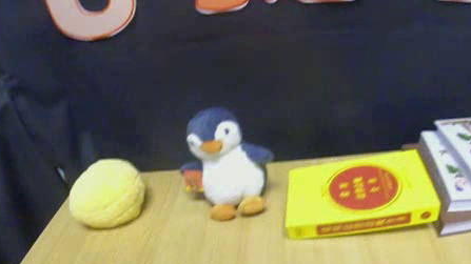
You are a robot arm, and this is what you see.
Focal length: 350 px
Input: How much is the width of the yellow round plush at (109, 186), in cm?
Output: 14.8 centimetres
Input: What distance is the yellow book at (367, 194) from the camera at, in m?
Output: 0.529 metres
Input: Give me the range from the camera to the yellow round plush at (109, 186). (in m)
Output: 0.649 metres
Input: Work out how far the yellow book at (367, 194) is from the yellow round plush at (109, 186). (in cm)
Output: 47.1 centimetres
